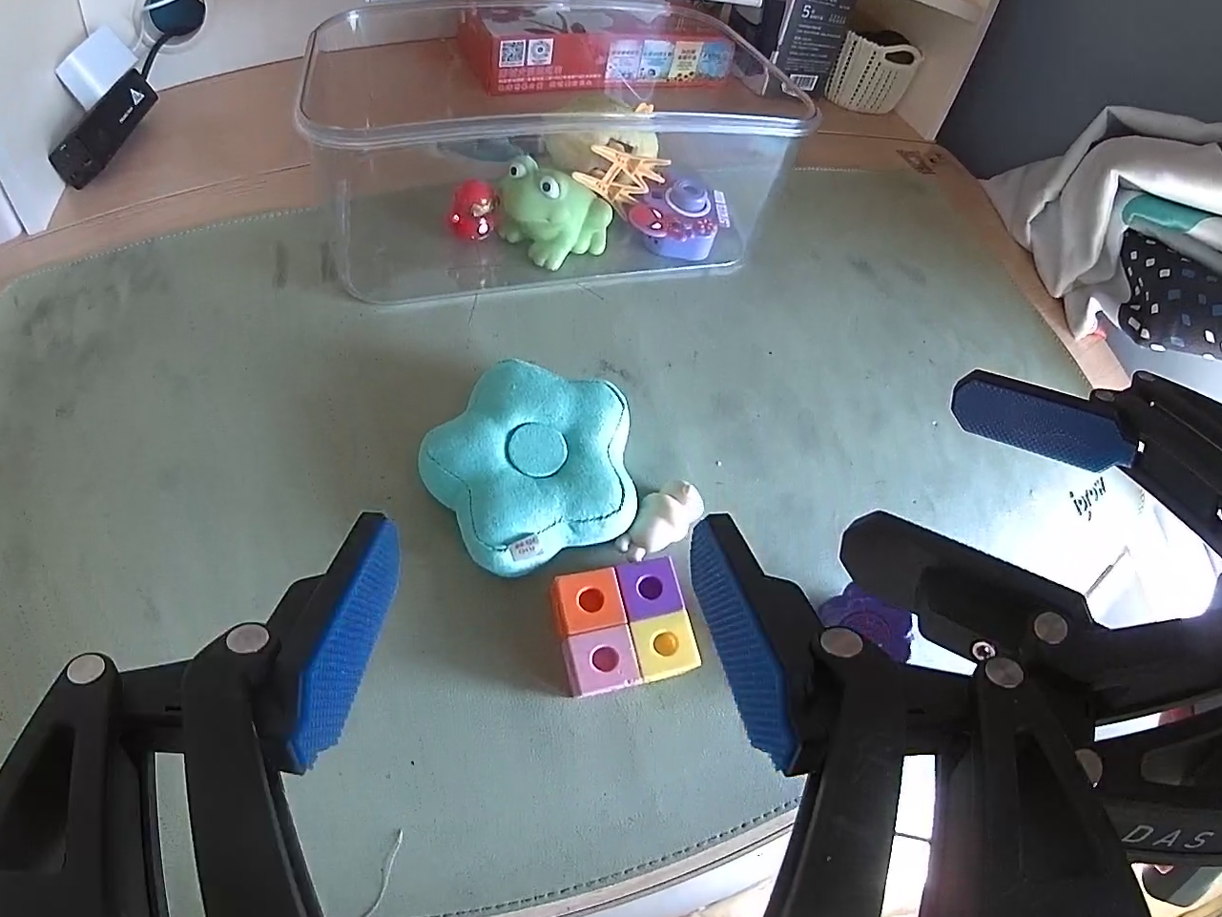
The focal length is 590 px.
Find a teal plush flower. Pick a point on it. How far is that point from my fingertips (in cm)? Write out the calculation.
Where the fingertips would meet: at (541, 526), depth ≈ 13.1 cm
Teal plush flower: at (532, 478), depth ≈ 19.6 cm
Ahead = object depth - fingertip depth = 19.6 - 13.1 = 6.5 cm
Right of the fingertips ≈ -0.3 cm
Down from the fingertips ≈ 0.1 cm
Distance = √(ahead² + right² + down²) = √(6.5² + (-0.3)² + 0.1²) = 6.5 cm
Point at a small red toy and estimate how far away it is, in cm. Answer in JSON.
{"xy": [474, 202], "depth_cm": 23.0}
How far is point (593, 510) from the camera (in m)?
0.190
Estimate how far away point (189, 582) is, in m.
0.182
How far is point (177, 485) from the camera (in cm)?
20.4
